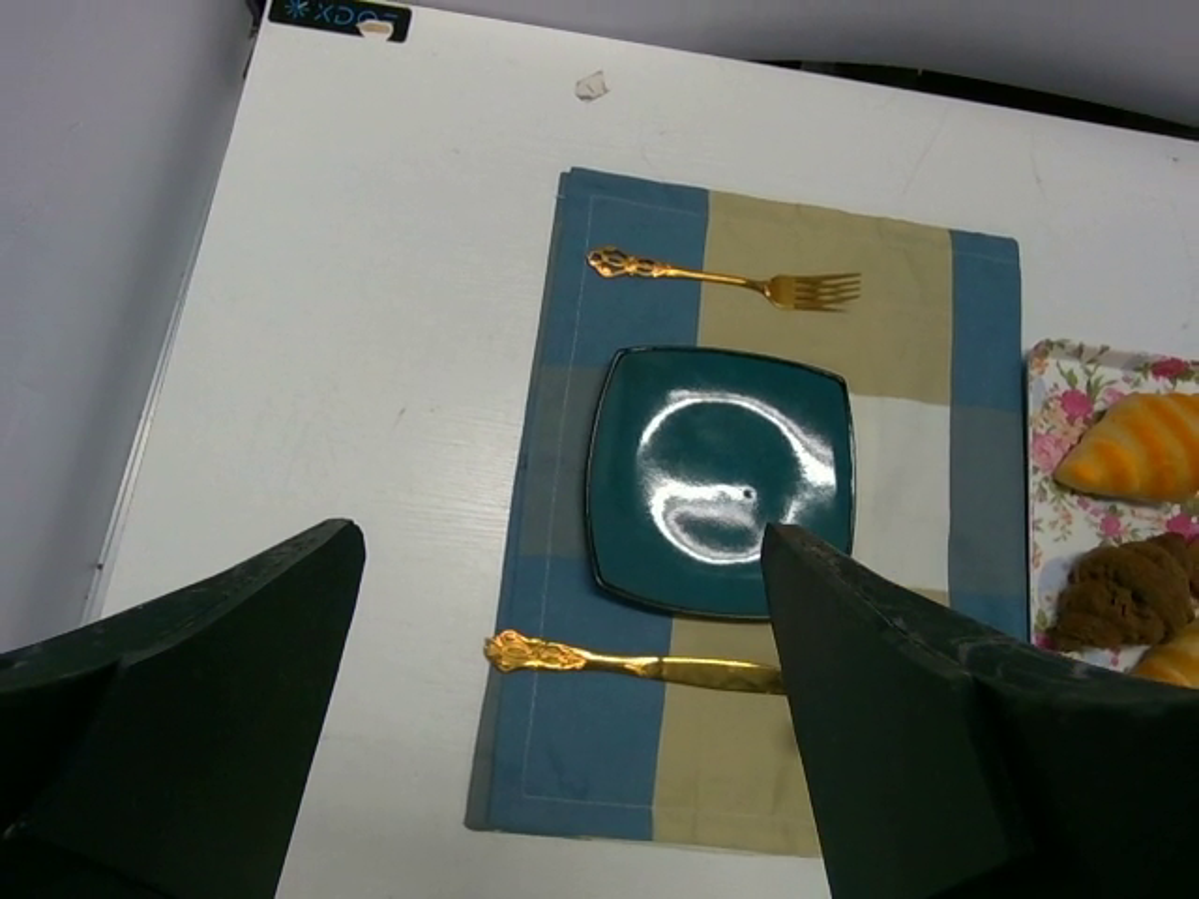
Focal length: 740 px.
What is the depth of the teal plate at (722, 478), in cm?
50.8
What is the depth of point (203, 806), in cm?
9.2
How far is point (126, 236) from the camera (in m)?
0.50
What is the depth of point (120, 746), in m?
0.08
